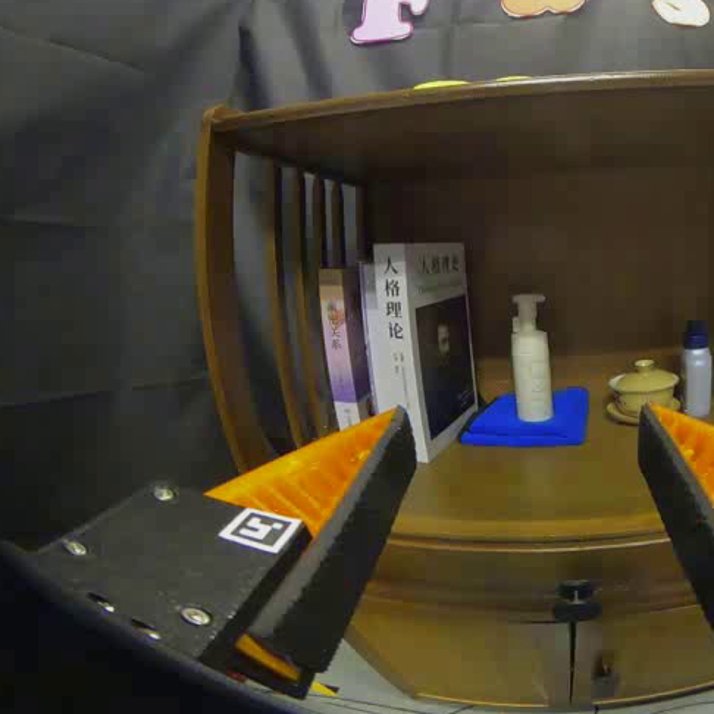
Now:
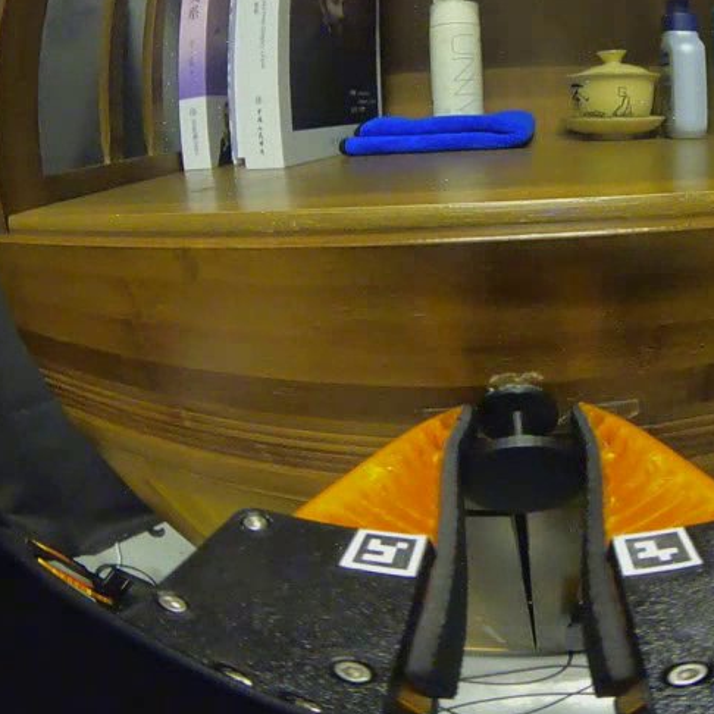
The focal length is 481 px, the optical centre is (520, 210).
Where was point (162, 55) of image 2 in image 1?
[317, 369]
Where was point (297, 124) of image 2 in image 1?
[432, 436]
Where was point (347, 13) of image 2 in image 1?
[451, 345]
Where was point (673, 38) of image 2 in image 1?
[689, 357]
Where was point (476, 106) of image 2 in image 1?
[548, 408]
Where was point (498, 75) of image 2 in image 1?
[561, 359]
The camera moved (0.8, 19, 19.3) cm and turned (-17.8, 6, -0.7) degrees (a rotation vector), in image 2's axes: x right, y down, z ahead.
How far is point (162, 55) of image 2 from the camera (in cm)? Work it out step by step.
Match in image 1: (317, 369)
Lens distortion: too large to triangulate
Estimated depth: about 27.2 cm
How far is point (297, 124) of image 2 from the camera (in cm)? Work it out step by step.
Match in image 1: (432, 436)
Lens distortion: too large to triangulate
Estimated depth: about 29.9 cm
